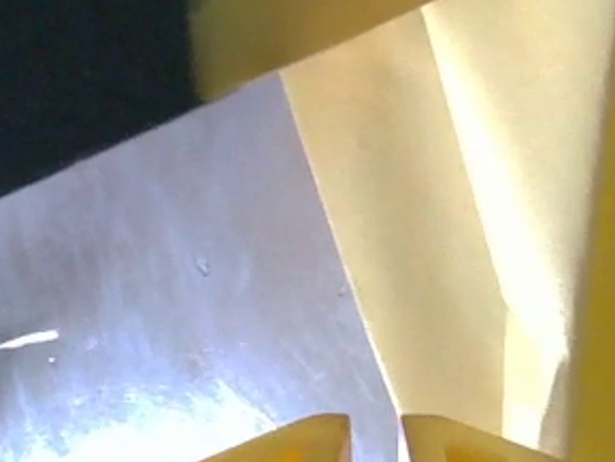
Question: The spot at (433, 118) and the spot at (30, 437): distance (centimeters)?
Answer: 22.3

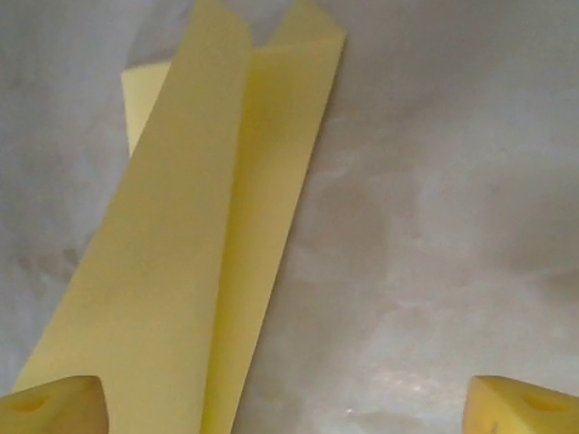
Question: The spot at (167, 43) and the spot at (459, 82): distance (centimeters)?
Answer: 8.6

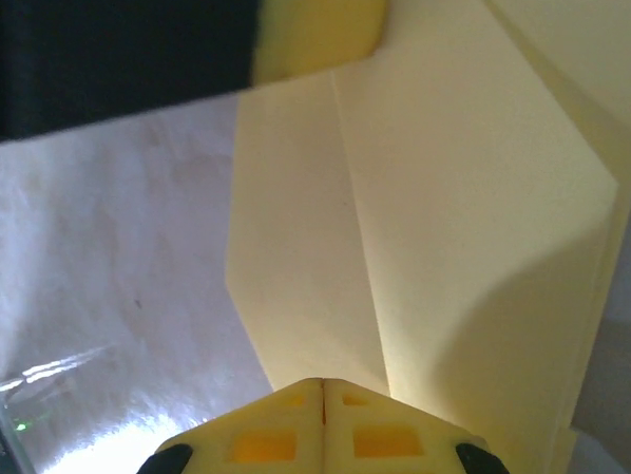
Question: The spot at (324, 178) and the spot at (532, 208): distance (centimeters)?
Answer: 5.0

